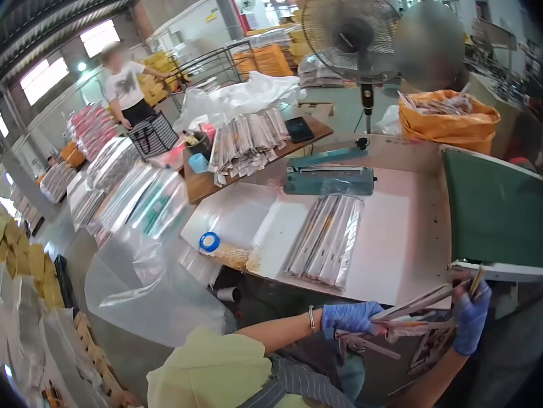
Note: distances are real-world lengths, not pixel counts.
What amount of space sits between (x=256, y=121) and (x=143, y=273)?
0.70 meters

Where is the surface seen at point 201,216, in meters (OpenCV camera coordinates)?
(-0.239, 0.045, 0.690)

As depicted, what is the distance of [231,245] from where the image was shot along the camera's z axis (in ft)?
2.27

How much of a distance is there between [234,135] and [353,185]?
0.46 metres

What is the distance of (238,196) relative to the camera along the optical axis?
0.80m

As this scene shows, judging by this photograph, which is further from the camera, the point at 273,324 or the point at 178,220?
the point at 178,220

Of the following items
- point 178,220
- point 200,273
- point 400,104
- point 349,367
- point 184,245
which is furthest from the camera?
point 178,220

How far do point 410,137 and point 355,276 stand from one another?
1.699 ft

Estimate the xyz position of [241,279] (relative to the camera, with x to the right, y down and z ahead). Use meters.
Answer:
(-0.161, 0.411, 1.075)

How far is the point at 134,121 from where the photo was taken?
6.073 feet

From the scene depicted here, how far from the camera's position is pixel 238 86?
1.76 metres

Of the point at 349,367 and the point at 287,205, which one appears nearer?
the point at 349,367

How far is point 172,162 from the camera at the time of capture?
3.802 feet

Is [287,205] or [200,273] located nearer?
[287,205]

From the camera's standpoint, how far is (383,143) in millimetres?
658

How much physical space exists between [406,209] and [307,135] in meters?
0.43

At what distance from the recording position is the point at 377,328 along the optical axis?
0.30m

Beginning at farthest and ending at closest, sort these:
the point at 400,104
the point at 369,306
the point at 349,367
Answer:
the point at 400,104, the point at 349,367, the point at 369,306

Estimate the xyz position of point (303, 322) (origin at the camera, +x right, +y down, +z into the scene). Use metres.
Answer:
(0.059, 0.215, 0.333)

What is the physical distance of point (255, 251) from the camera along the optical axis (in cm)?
65.6

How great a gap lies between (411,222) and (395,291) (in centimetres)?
22.9

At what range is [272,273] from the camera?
59.3 cm

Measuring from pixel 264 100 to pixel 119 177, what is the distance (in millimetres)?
1424
